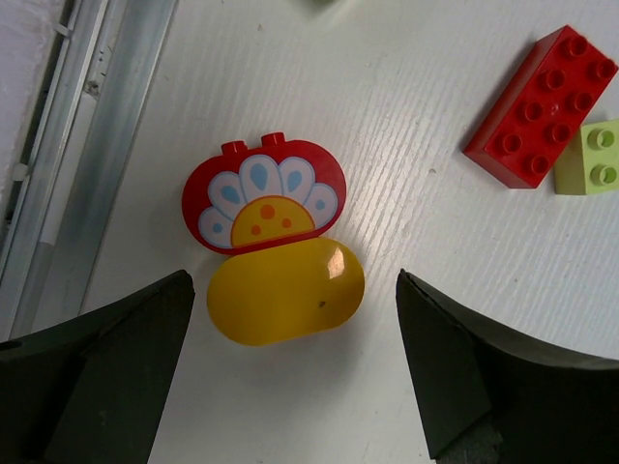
With the gripper as reference, the red lego seen at [559, 81] sits to the right.
From where the picture was taken, the red lego seen at [559, 81] is about 6.3 inches away.
